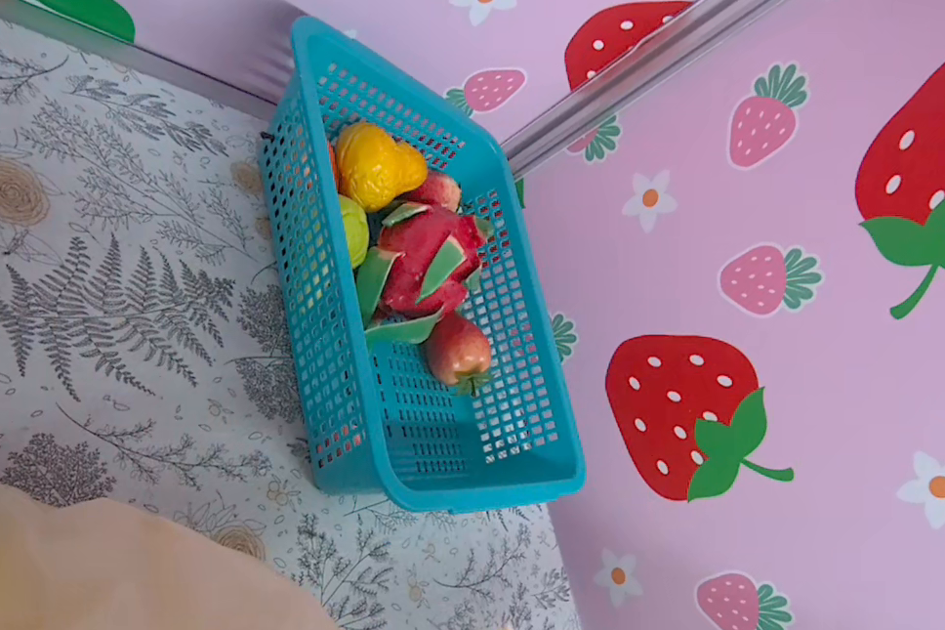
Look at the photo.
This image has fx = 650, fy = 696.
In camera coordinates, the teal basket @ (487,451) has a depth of 65.2 cm.
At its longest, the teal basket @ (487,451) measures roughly 36.0 cm.
